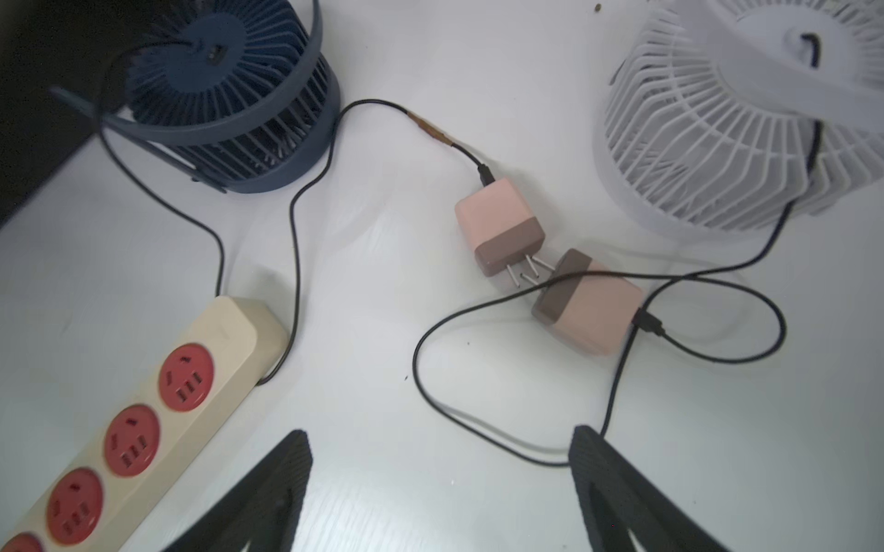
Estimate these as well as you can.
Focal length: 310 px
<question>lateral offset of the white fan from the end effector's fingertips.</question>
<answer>right 0.131 meters</answer>
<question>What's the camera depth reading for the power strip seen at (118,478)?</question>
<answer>about 0.185 meters</answer>
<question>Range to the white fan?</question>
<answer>about 0.145 meters</answer>
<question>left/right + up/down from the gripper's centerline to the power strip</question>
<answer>left 0.193 meters, then down 0.099 meters</answer>
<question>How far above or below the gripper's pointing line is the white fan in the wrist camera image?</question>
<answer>up 0.091 meters</answer>
